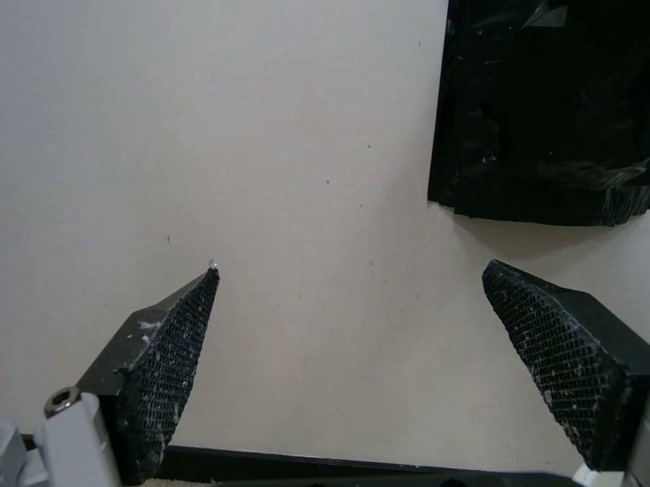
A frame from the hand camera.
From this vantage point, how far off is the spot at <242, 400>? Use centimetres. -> around 58.3 centimetres
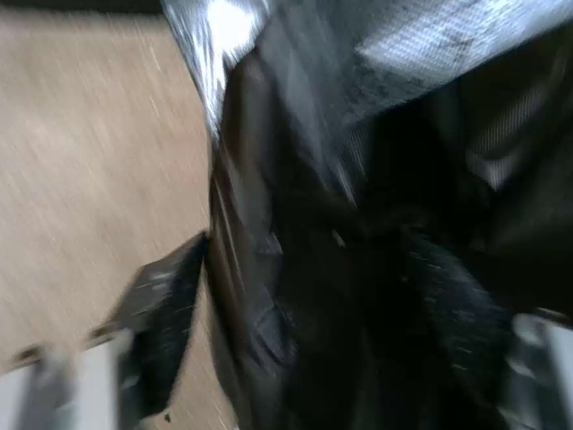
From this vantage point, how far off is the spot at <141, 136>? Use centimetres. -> around 41.8 centimetres
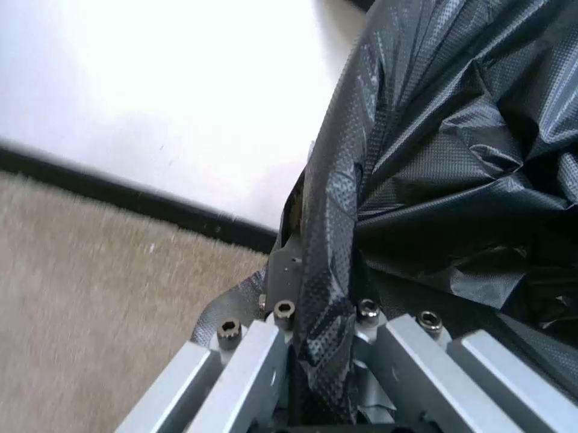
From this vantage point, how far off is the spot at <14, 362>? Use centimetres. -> around 38.2 centimetres
